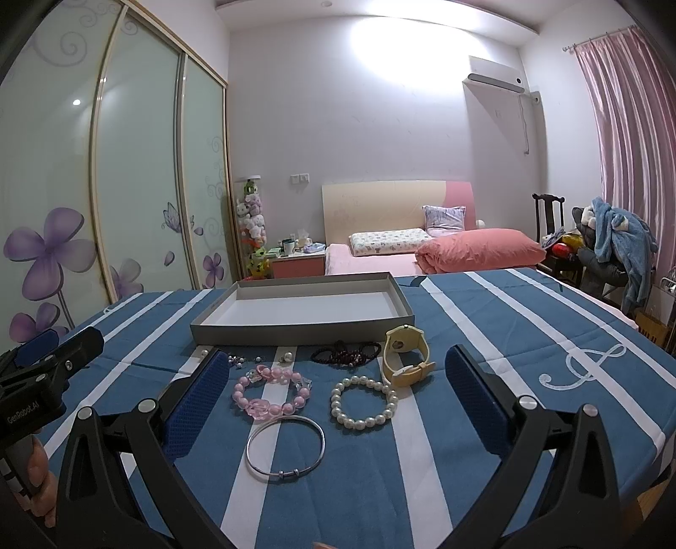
- depth reading for the spot at (309, 474): 16 centimeters.
- depth reading for the spot at (210, 179): 187 centimeters.
- depth reading for the spot at (336, 243): 235 centimeters.
- depth reading for the spot at (463, 197): 223 centimeters.
